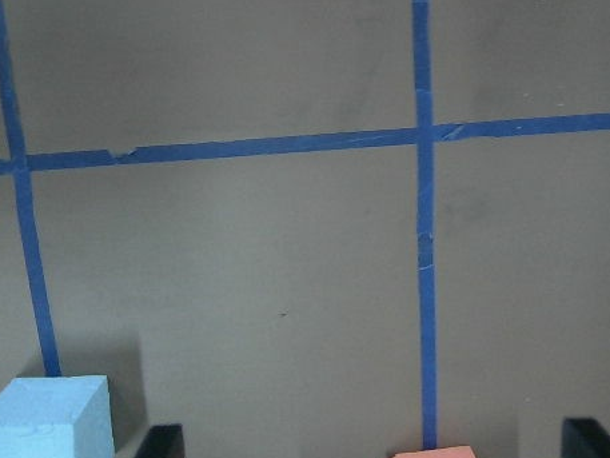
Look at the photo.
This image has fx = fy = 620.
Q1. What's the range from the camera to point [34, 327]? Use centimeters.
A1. about 40.5 centimeters

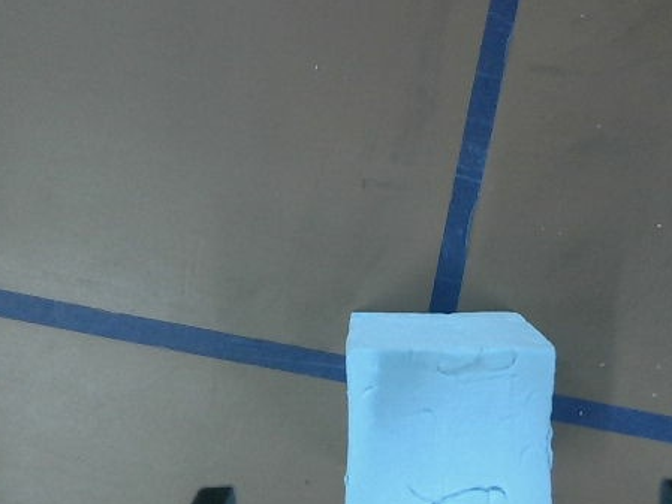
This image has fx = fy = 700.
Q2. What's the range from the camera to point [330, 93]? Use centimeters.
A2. about 24.6 centimeters

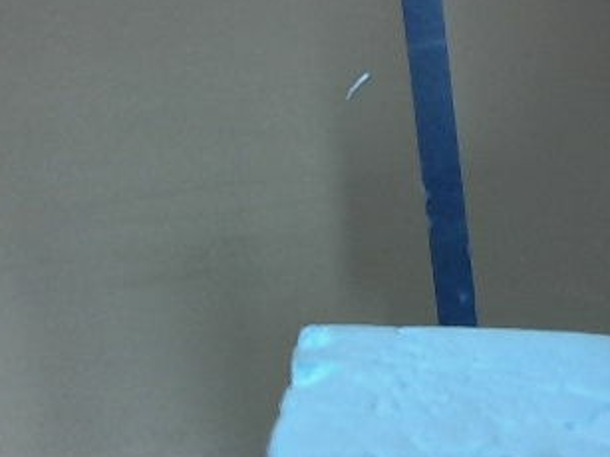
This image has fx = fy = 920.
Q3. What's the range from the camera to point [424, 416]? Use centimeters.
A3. about 13.3 centimeters

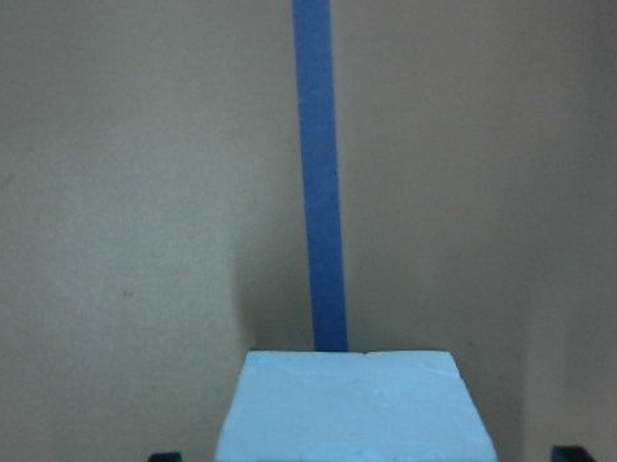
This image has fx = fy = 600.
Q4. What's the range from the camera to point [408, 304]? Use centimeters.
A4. about 17.8 centimeters

